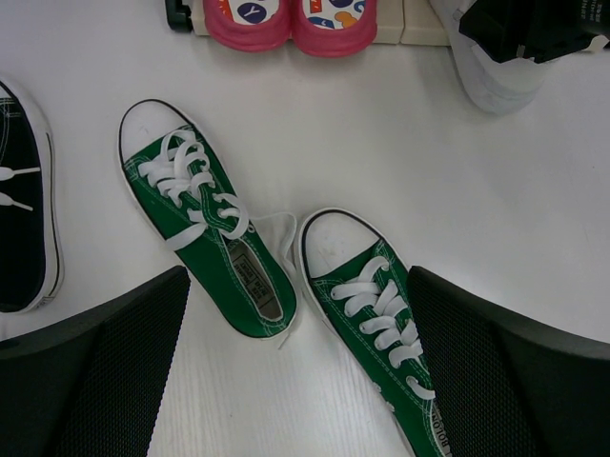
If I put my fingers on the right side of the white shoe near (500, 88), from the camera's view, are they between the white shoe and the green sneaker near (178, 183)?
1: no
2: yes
1: no
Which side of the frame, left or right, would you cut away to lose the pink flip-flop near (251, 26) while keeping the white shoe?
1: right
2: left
2: left
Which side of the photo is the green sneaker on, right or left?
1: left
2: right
1: left
